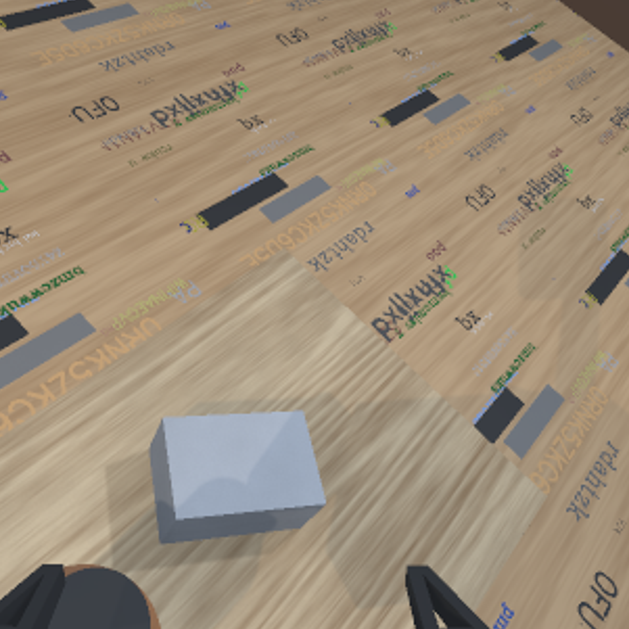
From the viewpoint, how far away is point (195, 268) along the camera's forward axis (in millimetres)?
411

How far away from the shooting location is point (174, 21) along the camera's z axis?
539mm

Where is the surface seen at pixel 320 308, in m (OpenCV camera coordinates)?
(0.003, -0.004, 0.429)

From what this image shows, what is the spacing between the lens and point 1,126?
0.417 metres

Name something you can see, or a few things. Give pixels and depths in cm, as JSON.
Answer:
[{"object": "block", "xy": [233, 475], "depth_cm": 31.2}]

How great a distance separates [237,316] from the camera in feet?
1.321

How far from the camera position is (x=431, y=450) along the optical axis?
40.1 cm

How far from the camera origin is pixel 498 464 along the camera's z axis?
0.413 m

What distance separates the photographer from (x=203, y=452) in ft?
1.027

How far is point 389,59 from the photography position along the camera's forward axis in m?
0.620
